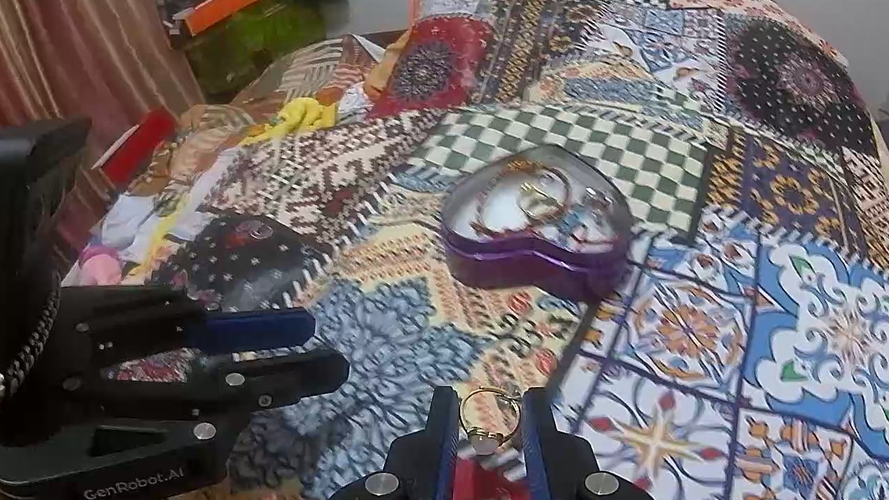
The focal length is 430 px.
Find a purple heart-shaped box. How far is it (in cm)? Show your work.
Location: (538, 225)
Edge pixels: (442, 206), (631, 234)
Size in pixels = sqrt((631 - 442)^2 + (234 - 206)^2) = 191 px
True size: about 10.1 cm
Distance from the camera = focal length * true size / size in pixels = 430 * 10.1 / 191 = 22.7 cm
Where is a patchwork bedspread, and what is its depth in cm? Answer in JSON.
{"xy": [811, 335], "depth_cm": 18.2}
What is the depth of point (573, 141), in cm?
30.0
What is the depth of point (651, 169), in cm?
27.3
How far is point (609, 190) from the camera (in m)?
0.23
